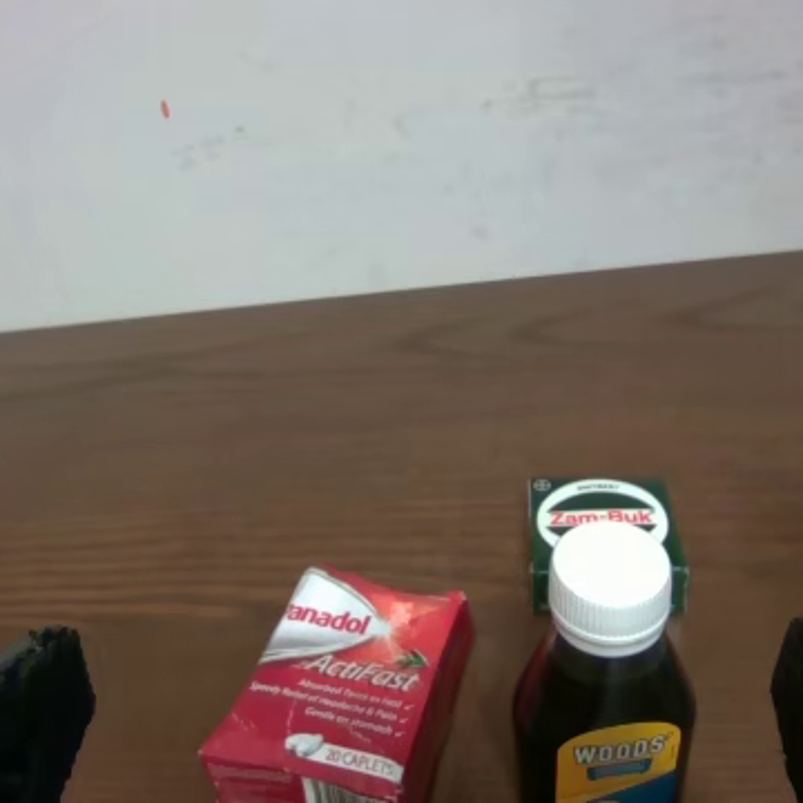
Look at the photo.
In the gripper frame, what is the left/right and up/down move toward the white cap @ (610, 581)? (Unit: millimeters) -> 49 mm right and 45 mm down
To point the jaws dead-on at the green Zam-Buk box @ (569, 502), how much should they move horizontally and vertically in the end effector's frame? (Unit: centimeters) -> 7.1 cm right and 11.3 cm down
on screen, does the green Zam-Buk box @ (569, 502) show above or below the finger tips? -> Above
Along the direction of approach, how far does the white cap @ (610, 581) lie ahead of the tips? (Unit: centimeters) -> Around 7.0 cm
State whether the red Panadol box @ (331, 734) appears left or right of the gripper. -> Left
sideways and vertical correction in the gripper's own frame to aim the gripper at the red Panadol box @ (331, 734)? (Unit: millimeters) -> 26 mm left and 128 mm down
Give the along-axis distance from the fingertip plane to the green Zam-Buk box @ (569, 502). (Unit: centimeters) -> Around 20.4 cm
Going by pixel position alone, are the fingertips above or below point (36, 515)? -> Below
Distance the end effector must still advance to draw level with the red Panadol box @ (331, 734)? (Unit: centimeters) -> Around 9.3 cm
